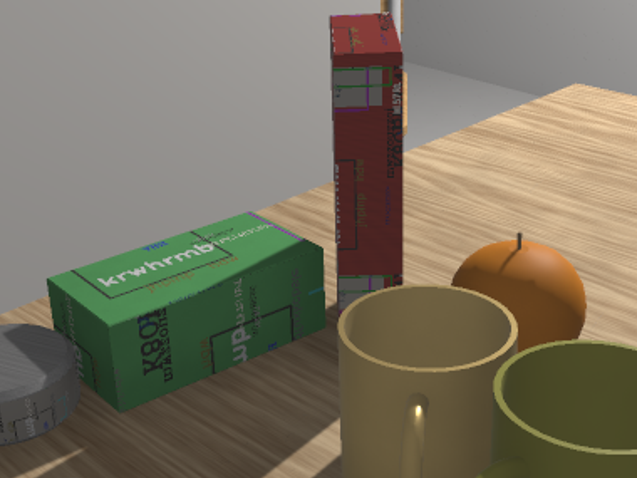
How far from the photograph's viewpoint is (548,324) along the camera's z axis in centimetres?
61.8

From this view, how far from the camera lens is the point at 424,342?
0.589 m

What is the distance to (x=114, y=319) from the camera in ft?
2.000

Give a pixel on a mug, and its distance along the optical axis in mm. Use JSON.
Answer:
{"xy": [418, 394], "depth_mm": 502}

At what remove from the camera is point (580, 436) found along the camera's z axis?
0.514m

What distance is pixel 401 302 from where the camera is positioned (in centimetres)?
57.8

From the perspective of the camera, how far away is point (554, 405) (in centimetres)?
50.6
